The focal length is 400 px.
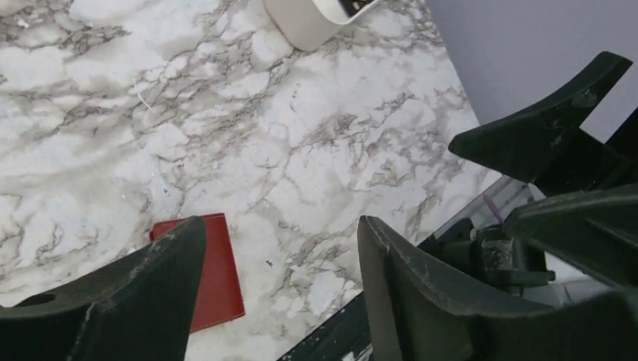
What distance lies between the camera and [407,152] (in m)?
0.613

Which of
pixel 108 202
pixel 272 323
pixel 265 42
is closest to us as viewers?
pixel 108 202

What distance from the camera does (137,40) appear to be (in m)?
0.401

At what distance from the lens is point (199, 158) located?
415 millimetres

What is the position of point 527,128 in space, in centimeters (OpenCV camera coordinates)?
(14.1, -3.5, 27.4)

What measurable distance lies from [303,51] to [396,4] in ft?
0.820

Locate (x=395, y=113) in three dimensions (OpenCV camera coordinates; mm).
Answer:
(116, -104, 616)

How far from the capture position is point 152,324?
0.093 metres

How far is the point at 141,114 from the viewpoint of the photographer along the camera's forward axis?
38.8 centimetres

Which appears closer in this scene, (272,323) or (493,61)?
(272,323)

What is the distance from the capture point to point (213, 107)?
0.436 meters

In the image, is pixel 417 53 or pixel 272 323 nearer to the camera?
pixel 272 323

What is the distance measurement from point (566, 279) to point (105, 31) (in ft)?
1.882

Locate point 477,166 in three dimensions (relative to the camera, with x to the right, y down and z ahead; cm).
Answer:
(28.3, -2.6, 72.0)

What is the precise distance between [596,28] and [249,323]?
65.4cm

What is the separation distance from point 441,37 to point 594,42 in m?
0.258

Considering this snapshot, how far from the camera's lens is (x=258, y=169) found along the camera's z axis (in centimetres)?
45.3

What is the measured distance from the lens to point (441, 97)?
700 millimetres

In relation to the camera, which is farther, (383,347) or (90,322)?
(383,347)

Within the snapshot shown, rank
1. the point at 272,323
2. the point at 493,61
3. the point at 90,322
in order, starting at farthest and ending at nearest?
the point at 493,61 → the point at 272,323 → the point at 90,322

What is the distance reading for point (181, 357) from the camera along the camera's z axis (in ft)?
0.383

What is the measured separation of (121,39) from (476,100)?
2.116ft

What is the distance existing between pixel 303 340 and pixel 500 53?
23.77 inches
